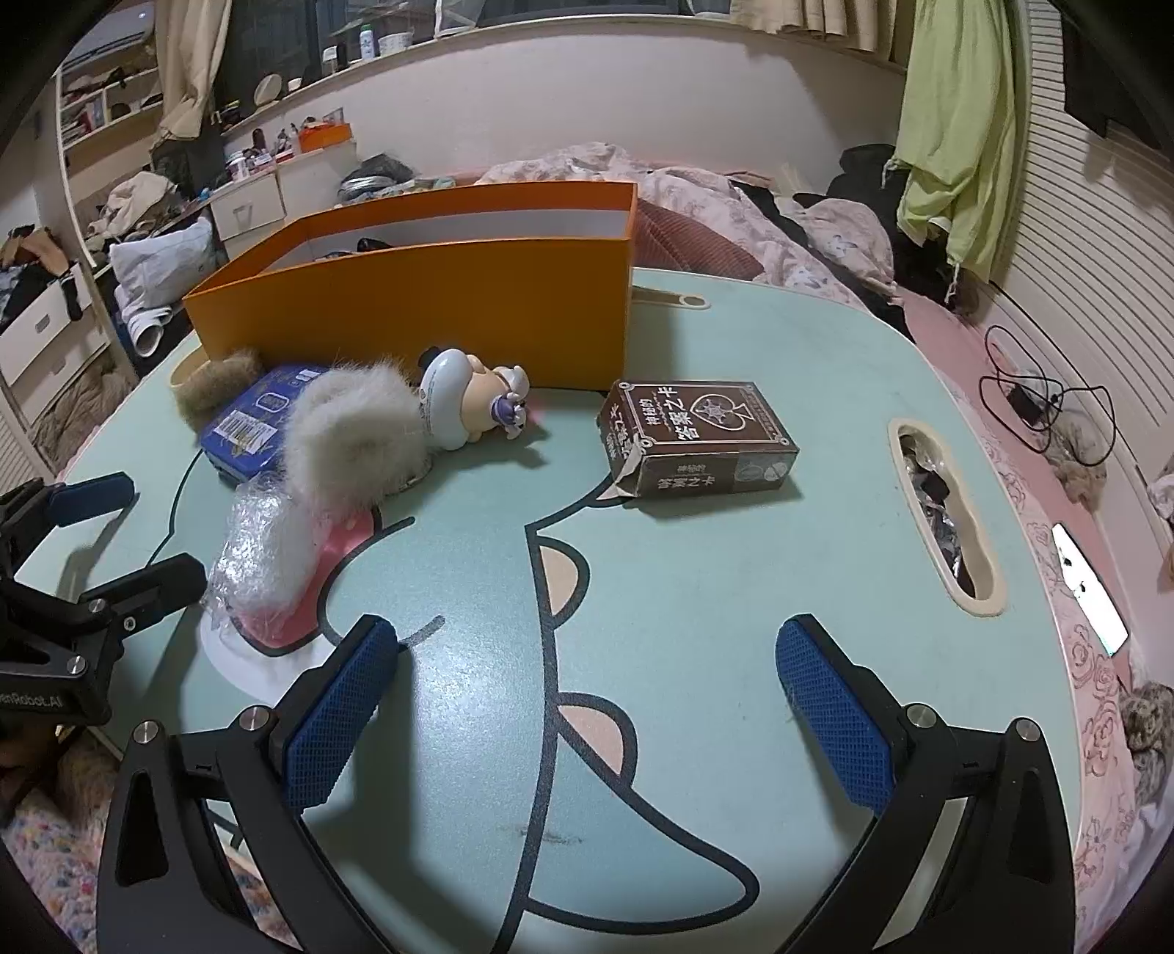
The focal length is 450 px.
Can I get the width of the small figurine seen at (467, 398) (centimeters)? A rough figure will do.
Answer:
3
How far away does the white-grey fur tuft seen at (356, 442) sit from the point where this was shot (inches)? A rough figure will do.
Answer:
5
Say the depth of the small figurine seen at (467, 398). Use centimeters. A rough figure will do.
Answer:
14
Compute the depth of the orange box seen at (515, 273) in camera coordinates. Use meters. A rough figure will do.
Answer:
0.14
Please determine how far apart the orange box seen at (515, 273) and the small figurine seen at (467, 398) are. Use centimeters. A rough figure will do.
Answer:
5
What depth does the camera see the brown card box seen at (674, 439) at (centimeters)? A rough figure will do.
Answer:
13
